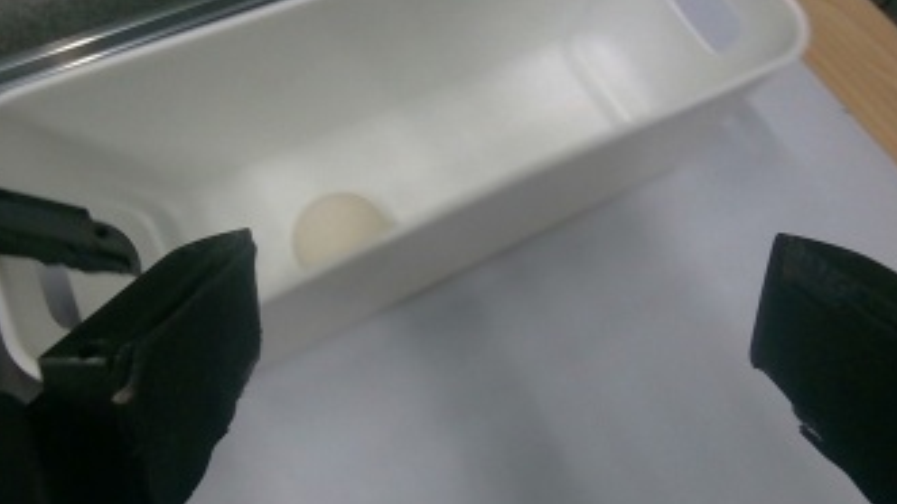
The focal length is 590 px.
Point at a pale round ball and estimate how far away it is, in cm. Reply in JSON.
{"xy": [334, 231], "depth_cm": 27.1}
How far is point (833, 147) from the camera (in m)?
0.309
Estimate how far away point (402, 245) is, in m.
0.180
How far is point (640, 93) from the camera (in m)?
0.300
